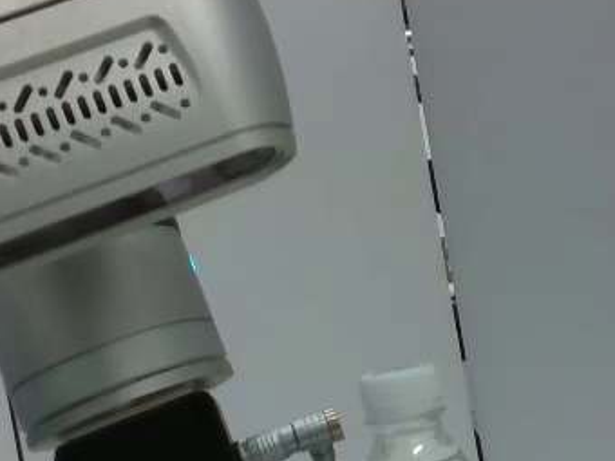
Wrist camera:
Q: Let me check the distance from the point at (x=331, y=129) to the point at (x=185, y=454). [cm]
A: 70.1
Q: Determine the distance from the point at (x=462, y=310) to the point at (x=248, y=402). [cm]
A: 21.8
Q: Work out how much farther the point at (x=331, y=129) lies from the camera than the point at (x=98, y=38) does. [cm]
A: 72.1
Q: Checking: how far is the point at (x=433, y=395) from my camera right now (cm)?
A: 39.3
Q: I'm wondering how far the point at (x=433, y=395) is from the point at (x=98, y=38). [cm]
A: 19.2
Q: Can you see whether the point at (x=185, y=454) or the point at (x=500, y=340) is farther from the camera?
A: point at (x=500, y=340)
